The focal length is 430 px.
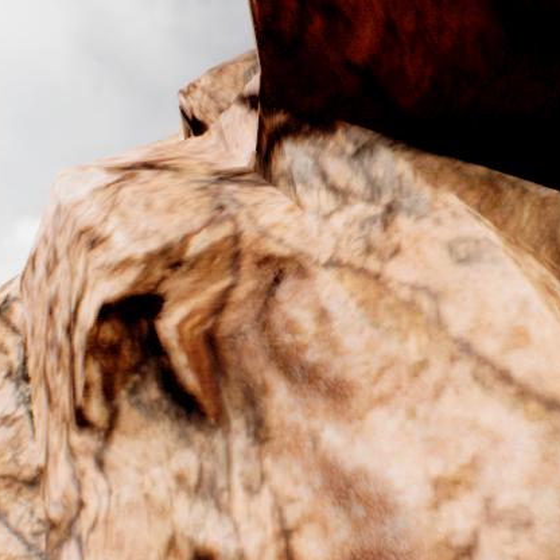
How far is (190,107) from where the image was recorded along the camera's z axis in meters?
17.1

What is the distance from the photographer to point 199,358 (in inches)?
158

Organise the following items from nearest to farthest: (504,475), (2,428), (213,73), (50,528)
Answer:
(504,475)
(50,528)
(2,428)
(213,73)

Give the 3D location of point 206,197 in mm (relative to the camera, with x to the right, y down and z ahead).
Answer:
(-870, -1033, 5302)

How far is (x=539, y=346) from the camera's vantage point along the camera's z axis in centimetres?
275

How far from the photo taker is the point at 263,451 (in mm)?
3858

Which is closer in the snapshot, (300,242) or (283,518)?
(283,518)

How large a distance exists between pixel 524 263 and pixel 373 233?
1304 mm

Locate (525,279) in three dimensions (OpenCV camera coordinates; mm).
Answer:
(1856, -7, 3076)

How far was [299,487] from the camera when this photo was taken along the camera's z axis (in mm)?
3616

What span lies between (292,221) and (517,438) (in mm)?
2897

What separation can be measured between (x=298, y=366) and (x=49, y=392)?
13.5 ft

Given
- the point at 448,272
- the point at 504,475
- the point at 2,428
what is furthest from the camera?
the point at 2,428

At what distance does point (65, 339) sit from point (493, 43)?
18.2 ft

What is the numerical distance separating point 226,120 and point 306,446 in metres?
5.57

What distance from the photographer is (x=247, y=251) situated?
4.46 metres

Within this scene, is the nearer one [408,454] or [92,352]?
[408,454]

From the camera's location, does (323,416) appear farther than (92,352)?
No

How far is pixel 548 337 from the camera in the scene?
8.99 feet

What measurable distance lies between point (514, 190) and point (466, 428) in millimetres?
2183

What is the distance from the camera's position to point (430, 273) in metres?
3.38

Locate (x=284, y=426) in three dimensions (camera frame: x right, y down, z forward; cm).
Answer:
(6, 117, 371)

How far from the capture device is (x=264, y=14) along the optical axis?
4.22 metres
